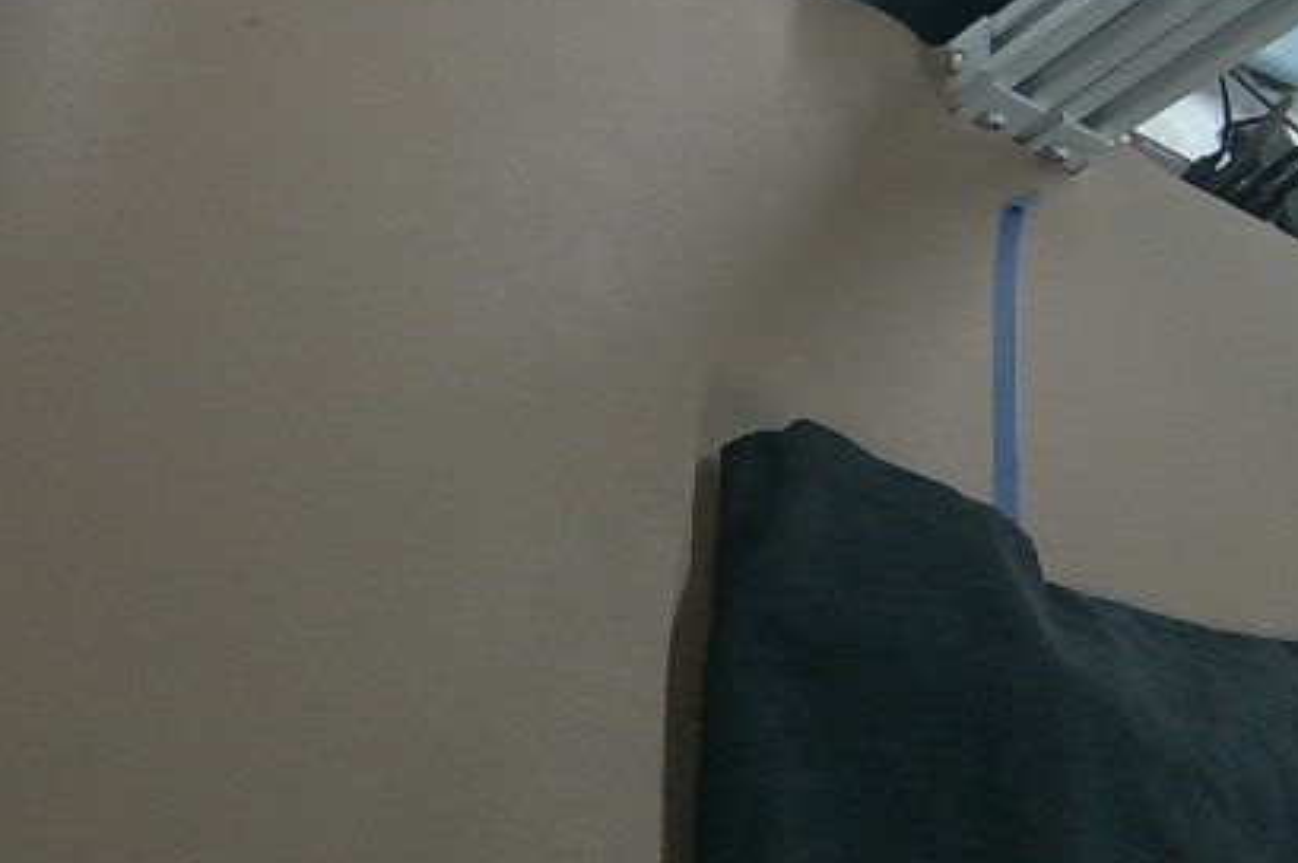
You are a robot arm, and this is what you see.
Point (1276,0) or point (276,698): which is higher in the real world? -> point (1276,0)
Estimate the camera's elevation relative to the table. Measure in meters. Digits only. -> 0.351
